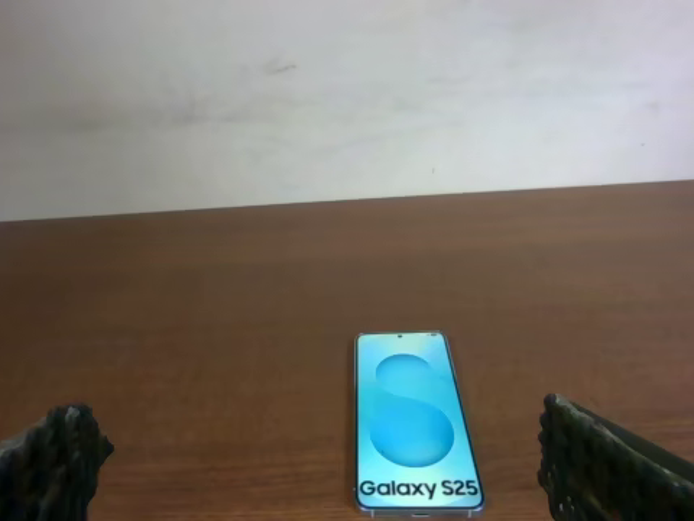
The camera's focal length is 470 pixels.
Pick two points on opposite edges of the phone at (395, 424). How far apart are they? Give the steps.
Physical span ≈ 6.8 cm
Endpoints: (356, 424), (466, 424)
Span in the image = 466 - 356 = 110 px
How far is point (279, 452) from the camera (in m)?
0.288
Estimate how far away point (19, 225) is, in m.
0.615
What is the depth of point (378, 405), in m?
0.308
